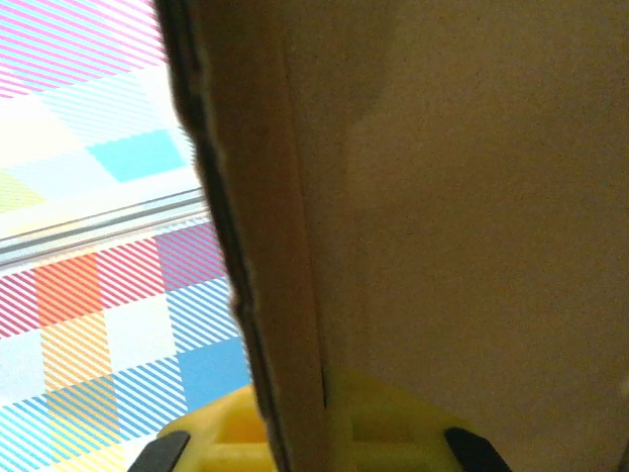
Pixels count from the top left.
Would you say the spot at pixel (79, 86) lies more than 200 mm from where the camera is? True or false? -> True
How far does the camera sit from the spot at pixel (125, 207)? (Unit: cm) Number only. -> 56.2
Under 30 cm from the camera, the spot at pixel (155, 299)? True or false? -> False
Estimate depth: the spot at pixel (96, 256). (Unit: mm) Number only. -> 568
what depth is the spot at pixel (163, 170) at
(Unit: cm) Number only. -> 50.7
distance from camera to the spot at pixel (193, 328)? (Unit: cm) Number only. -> 54.2
